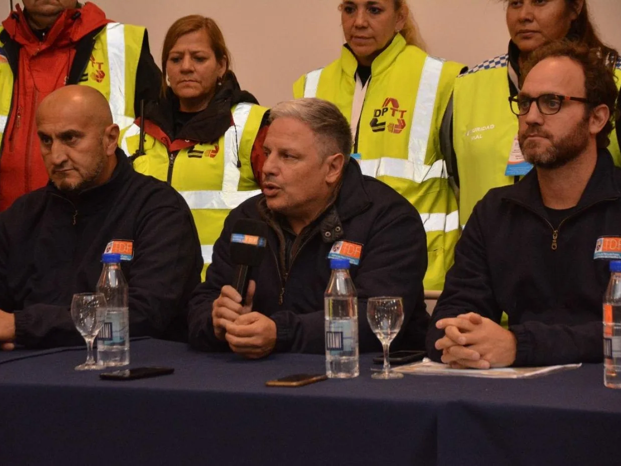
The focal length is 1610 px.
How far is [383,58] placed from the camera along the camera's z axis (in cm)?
808

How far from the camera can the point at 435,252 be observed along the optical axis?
7748 mm

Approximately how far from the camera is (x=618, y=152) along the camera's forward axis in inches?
255

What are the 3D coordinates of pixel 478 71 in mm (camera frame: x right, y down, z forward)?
(773, -742, 7429)

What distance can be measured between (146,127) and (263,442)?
459cm

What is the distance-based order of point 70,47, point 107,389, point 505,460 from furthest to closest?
point 70,47, point 107,389, point 505,460

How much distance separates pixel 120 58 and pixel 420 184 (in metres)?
1.91

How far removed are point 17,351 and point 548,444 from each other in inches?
99.4

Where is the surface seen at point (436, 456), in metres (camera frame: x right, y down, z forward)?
(0.28, 0.49, 3.58)

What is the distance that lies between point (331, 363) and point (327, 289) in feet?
1.03

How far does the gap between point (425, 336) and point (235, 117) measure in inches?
101

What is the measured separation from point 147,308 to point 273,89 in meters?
5.24

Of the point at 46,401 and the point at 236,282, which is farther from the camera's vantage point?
the point at 236,282

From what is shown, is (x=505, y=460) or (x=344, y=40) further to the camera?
(x=344, y=40)

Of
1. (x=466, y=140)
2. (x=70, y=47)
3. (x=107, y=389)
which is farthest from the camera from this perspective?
(x=70, y=47)

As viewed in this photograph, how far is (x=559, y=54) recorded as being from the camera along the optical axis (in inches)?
217

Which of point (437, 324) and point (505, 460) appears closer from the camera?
point (505, 460)

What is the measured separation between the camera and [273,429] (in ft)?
12.5

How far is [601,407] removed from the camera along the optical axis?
3.39 metres

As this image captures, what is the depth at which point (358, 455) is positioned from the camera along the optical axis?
368cm

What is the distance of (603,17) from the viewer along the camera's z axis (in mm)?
9388

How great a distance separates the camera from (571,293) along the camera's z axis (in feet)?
16.9

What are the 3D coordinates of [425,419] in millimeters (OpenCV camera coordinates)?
(255, 414, 3581)
